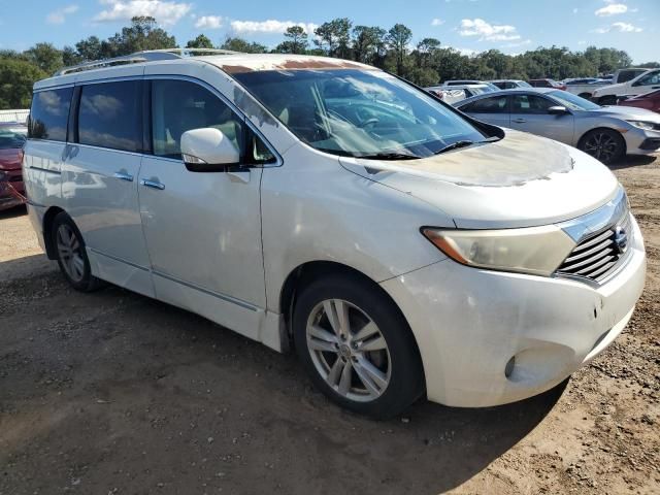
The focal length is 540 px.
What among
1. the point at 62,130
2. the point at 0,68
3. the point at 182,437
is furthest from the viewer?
the point at 0,68

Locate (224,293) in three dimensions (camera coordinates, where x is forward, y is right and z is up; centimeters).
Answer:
(320, -63, -27)

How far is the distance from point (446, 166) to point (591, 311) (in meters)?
0.93

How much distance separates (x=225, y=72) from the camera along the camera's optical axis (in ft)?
10.3

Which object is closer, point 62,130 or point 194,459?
point 194,459

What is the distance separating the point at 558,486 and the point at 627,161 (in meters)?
9.19

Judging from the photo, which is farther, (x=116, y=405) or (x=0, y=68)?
(x=0, y=68)

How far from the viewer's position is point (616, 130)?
372 inches

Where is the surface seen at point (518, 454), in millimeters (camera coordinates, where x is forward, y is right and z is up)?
(2500, 871, -957)

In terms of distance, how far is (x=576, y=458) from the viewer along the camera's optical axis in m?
2.44

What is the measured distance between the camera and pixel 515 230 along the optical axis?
7.22ft

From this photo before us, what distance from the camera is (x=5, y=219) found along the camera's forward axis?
340 inches

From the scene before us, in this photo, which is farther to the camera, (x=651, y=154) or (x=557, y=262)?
(x=651, y=154)

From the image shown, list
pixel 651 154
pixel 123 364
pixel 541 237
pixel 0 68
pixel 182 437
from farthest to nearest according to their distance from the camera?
pixel 0 68, pixel 651 154, pixel 123 364, pixel 182 437, pixel 541 237

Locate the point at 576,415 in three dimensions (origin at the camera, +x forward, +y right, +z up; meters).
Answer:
(2.73, 1.25, -0.85)

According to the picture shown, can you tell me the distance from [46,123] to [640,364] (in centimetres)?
491

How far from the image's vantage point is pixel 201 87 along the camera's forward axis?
3.21 meters

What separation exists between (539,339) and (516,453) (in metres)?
0.65

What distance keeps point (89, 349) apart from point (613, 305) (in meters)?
3.27

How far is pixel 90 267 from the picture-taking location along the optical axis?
4.52 meters

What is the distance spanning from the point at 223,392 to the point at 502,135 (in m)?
2.45

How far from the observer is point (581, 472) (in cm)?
236

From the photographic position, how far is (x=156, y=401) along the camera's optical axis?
307cm
